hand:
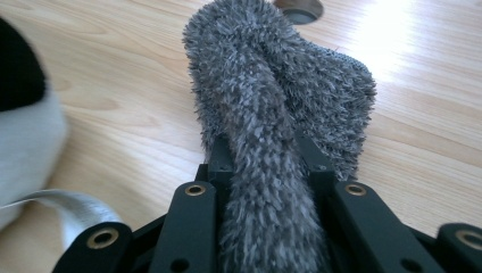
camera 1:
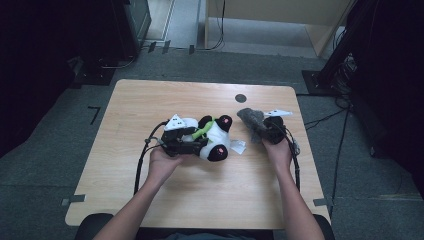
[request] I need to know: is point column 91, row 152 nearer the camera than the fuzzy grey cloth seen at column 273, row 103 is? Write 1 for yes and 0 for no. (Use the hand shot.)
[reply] 0
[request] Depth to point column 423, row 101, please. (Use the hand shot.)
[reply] 17.4 centimeters
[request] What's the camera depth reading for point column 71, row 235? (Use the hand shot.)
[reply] 13.2 centimeters
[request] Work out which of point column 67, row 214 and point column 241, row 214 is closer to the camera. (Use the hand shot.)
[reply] point column 241, row 214
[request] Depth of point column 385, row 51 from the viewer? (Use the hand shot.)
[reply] 20.0 centimeters
